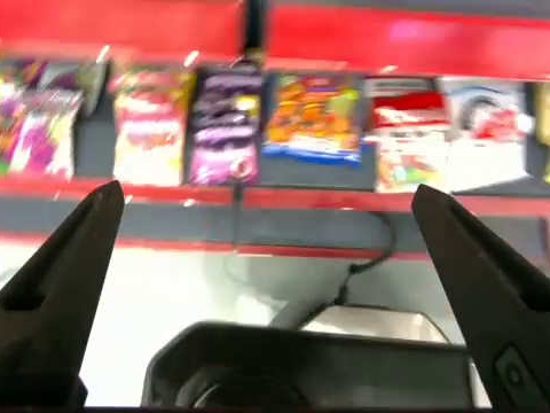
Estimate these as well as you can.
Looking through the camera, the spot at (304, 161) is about 64.5cm away.
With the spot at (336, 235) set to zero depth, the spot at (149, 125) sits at -46.6cm.
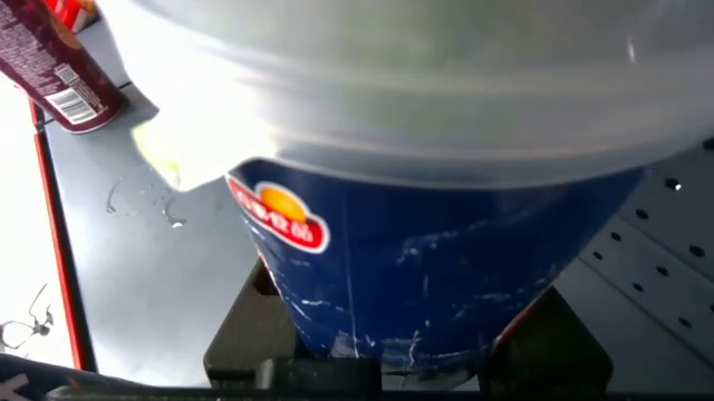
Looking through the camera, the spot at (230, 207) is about 28.7cm away.
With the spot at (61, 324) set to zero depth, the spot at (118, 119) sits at 12.2cm.
